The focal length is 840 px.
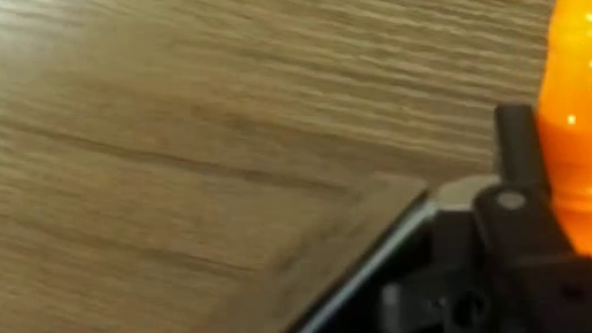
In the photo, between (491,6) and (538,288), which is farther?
(491,6)

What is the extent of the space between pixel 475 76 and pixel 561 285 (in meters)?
0.146

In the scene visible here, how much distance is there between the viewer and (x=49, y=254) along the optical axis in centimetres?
31.2

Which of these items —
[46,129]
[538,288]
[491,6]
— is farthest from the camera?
[46,129]

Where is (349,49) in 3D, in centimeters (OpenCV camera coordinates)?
(1.5, -3.4, 24.8)

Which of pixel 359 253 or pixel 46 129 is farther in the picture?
pixel 46 129

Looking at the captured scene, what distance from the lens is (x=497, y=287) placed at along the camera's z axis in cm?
10.7

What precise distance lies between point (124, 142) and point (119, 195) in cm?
1.9

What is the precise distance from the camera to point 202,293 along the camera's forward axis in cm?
29.5

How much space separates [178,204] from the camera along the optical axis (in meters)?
0.287

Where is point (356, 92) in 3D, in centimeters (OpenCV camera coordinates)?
(1.8, -2.2, 25.2)

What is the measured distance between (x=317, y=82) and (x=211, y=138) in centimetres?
4.1

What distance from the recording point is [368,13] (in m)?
0.242

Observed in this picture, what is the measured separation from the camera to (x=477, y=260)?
0.114 meters

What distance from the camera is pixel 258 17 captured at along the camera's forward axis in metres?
0.255

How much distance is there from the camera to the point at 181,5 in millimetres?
263

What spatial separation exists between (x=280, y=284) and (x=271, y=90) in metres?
0.154

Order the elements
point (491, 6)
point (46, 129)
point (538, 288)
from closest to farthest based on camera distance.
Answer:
point (538, 288)
point (491, 6)
point (46, 129)

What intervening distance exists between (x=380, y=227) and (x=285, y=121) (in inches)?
5.74

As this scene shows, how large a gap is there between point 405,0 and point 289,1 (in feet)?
0.116

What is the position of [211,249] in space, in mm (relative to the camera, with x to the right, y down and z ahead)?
(-26, 26, 288)

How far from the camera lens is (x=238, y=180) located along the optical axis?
27.6 cm
